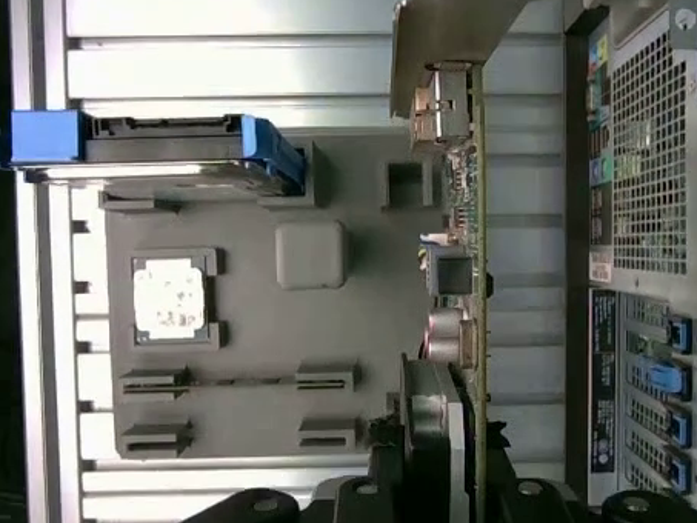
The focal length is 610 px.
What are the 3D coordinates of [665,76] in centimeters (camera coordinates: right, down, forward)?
(14.5, -8.5, 26.5)

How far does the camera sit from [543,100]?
1.273 feet

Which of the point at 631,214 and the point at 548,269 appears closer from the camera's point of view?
the point at 631,214

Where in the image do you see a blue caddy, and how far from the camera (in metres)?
[145,143], 0.252 metres

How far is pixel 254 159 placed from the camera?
9.72 inches

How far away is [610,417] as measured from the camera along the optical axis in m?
0.375

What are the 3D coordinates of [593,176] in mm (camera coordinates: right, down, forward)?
(153, -53, 367)

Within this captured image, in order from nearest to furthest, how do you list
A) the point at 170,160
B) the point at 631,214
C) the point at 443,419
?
1. the point at 443,419
2. the point at 170,160
3. the point at 631,214

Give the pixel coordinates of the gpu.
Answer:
(459, 257)

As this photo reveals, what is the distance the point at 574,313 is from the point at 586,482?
11.0cm

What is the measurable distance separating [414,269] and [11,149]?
0.761ft

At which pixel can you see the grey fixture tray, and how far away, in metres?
(313, 348), 0.401 metres

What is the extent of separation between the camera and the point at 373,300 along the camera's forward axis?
0.398 m

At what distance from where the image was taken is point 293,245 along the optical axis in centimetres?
25.8

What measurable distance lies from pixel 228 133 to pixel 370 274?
17.1 cm

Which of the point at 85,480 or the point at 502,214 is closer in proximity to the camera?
the point at 502,214

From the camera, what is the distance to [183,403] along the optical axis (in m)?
0.406

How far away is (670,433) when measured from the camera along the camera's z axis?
26.0cm

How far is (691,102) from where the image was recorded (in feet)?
0.790

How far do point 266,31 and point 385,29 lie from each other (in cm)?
7.7
